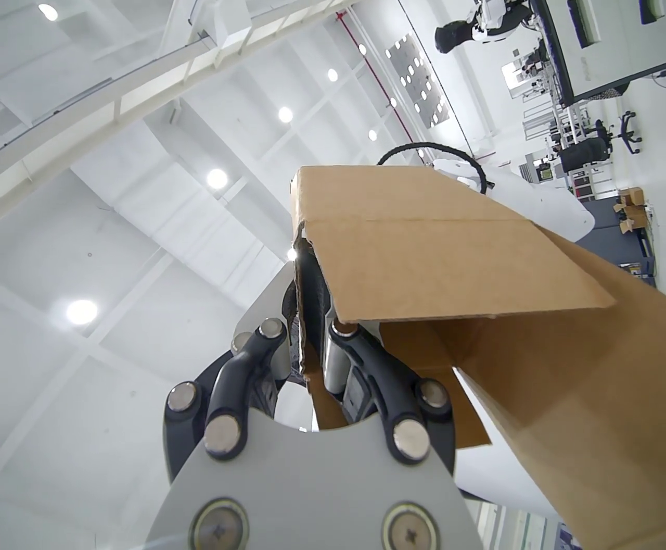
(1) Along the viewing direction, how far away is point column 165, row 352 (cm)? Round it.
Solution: 311 centimeters
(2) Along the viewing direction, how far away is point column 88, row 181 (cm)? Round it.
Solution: 240 centimeters
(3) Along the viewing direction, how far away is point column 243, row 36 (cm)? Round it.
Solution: 328 centimeters
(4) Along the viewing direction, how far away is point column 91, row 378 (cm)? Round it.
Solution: 265 centimeters
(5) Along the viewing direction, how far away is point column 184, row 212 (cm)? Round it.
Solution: 296 centimeters
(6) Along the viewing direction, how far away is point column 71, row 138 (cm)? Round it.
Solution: 216 centimeters
